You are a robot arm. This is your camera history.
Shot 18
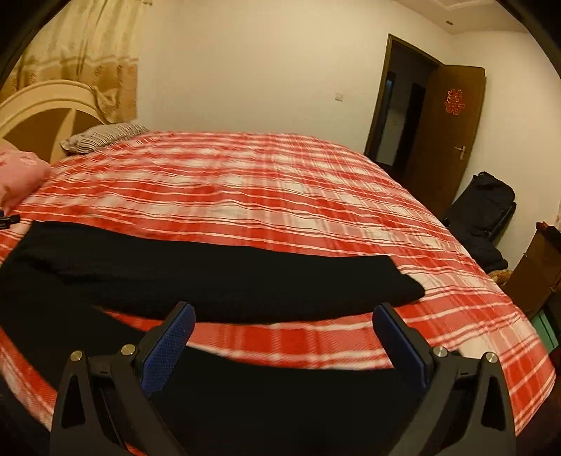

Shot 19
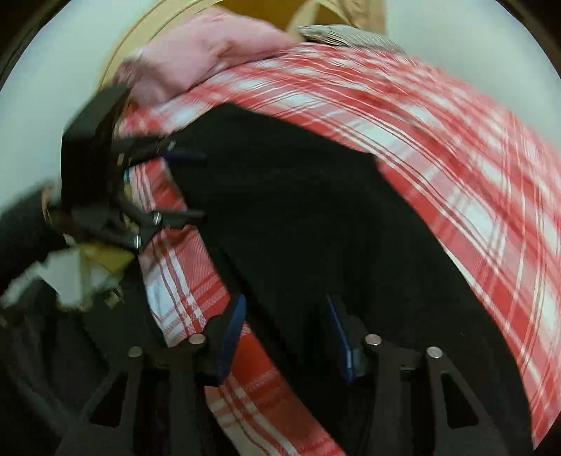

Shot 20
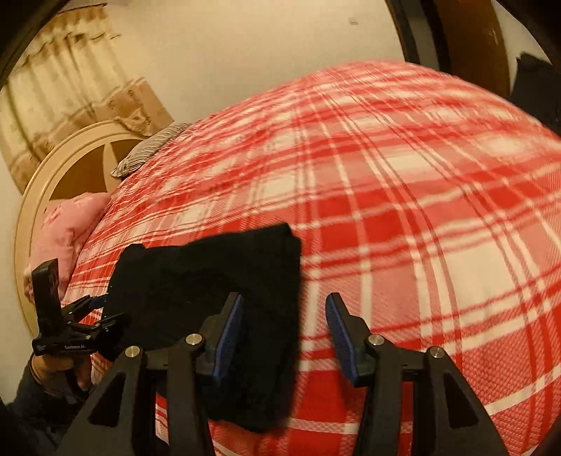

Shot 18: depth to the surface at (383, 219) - 51.2 centimetres
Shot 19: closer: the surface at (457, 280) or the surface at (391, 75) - the surface at (457, 280)
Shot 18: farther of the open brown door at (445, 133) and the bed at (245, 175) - the open brown door
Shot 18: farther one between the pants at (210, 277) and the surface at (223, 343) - the pants at (210, 277)
